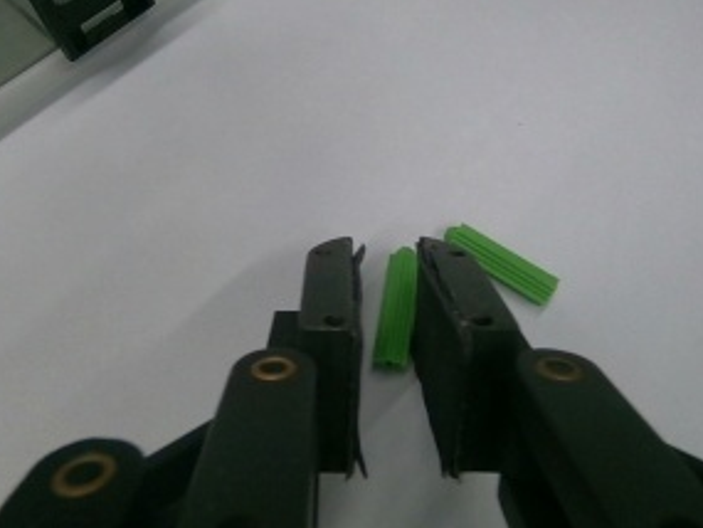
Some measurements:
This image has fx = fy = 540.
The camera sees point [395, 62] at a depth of 0.141 m.
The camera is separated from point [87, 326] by 0.109 m.
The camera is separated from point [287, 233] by 0.120 m.
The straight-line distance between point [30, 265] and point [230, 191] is 0.046 m.
